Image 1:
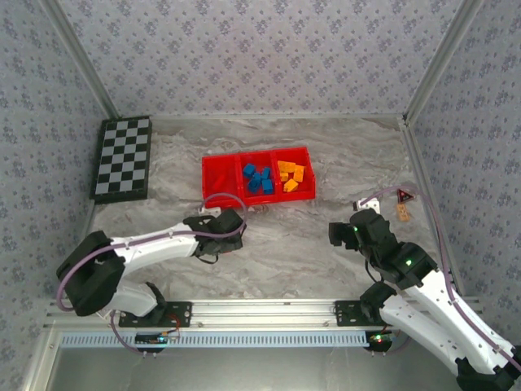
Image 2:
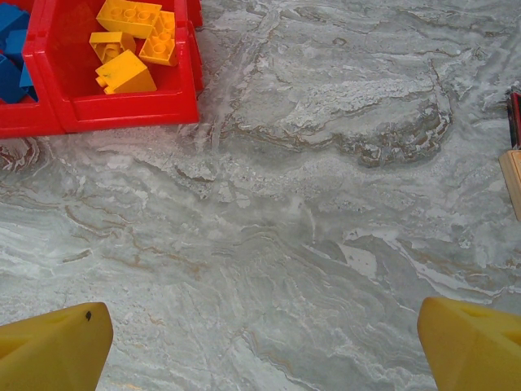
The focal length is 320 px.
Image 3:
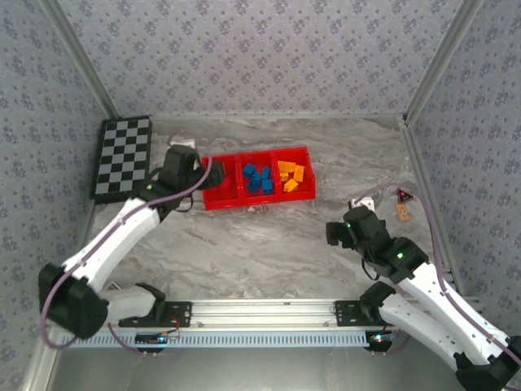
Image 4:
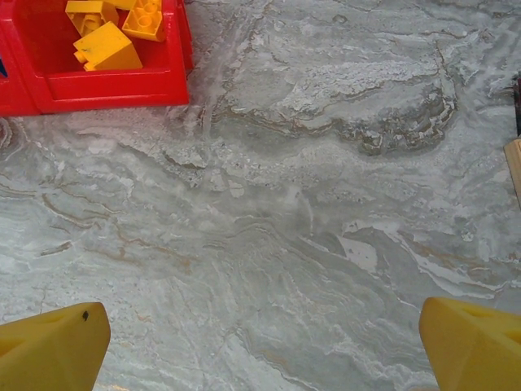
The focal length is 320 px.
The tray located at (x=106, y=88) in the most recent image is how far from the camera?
0.246 m

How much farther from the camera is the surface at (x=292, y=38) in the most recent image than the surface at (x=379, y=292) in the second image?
0.063 m

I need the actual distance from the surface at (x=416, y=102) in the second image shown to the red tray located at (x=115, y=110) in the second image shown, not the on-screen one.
0.281 m

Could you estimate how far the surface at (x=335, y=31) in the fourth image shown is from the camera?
0.314 m

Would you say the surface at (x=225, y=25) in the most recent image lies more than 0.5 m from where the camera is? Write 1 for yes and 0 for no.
0

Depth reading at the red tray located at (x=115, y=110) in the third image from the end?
0.271 m

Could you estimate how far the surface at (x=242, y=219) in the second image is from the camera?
0.275 m

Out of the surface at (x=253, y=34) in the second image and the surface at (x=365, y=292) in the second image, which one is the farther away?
the surface at (x=253, y=34) in the second image

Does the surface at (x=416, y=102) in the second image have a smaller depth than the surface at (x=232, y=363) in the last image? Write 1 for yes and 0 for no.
0

